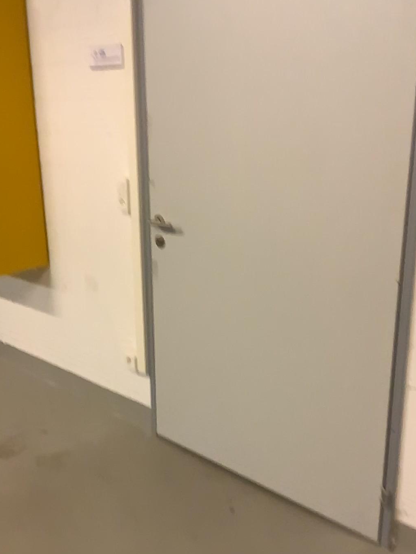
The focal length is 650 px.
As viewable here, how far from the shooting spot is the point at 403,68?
1.86m

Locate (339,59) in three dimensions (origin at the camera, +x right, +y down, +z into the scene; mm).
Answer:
(394, -655, 1995)

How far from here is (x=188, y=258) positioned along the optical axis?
262 centimetres

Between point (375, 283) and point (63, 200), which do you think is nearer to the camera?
point (375, 283)

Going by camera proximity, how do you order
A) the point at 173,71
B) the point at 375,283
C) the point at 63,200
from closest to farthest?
the point at 375,283 → the point at 173,71 → the point at 63,200

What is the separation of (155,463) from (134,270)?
84cm

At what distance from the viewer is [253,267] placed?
2396mm

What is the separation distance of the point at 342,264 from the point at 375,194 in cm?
26

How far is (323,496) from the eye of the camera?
7.78 ft

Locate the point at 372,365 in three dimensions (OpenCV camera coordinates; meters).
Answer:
(0.53, 0.29, 2.12)

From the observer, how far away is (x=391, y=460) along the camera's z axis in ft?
7.07

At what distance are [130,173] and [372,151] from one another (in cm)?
113

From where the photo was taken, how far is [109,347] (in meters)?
3.14

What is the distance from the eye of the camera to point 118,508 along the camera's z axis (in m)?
2.46

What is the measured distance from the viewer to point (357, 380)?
85.7 inches

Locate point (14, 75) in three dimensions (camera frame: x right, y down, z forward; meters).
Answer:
(-0.91, -0.95, 3.07)

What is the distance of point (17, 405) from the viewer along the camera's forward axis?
3.31 metres

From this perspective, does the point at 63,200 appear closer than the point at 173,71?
No

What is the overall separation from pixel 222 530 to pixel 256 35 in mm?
1729

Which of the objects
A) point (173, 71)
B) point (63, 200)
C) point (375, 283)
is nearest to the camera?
point (375, 283)

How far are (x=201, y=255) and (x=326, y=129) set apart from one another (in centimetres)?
74

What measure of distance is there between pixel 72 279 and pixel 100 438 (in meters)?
0.81
